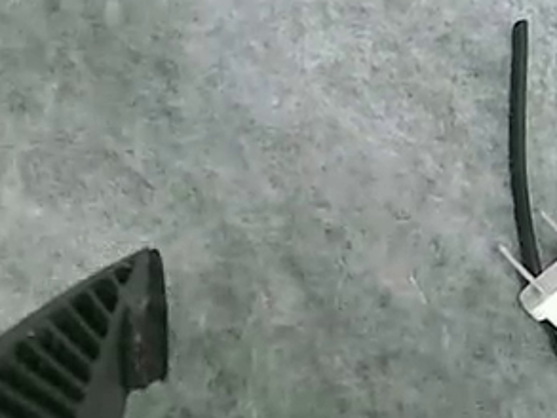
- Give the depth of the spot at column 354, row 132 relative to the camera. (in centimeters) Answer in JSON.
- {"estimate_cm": 20.5}
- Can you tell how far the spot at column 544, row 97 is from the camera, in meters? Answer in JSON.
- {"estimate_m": 0.235}
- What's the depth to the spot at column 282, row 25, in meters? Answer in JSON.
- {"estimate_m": 0.207}
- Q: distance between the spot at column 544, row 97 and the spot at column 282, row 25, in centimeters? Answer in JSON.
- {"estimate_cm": 7.8}
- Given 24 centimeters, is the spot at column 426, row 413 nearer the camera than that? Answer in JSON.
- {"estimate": true}
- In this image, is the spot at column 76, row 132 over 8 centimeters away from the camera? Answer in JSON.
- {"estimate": true}
